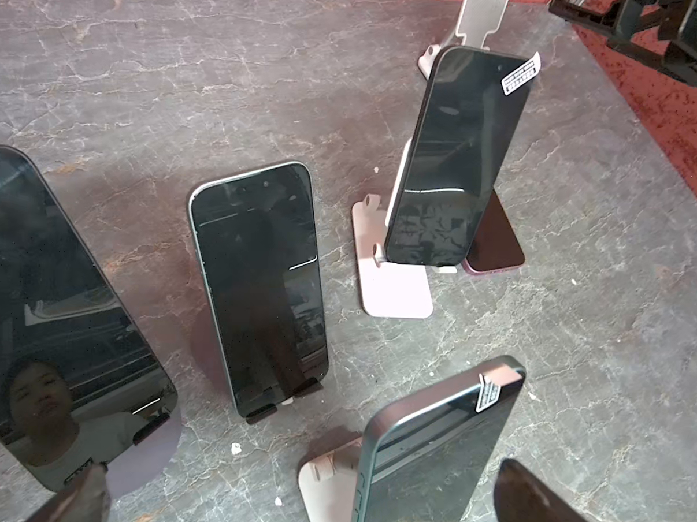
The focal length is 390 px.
Which one is closer to the lens, the white sticker at (x=531, y=66) or the larger phone at (x=249, y=210), in this image? Tell me briefly.

The larger phone, by the look of it.

What does the larger phone at (x=249, y=210) measure across? Report lengths in centimeters. Tell me briefly.

I'd put it at 6.9 centimetres.

Along its longest axis, how long is the larger phone at (x=249, y=210)? Report lengths in centimeters. Tell me briefly.

14.3 centimetres or so.

How far do you reckon the larger phone at (x=249, y=210) is from the white sticker at (x=531, y=66)? Report lengths in centimeters. Tell me briefly.

About 20.3 centimetres.

